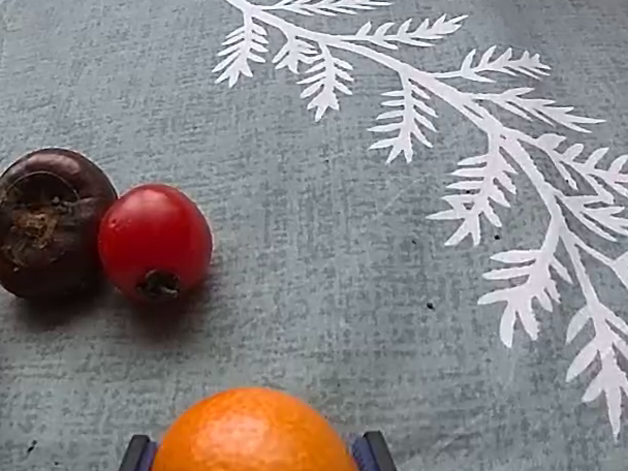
> Going by the photo, to move the cherry tomato near column 156, row 234 to where the dark purple-brown fruit near column 41, row 216 is, would you go right or left?
A) right
B) left
B)
> Does the cherry tomato near column 156, row 234 measure more than 2 in in width?
A) No
B) Yes
A)
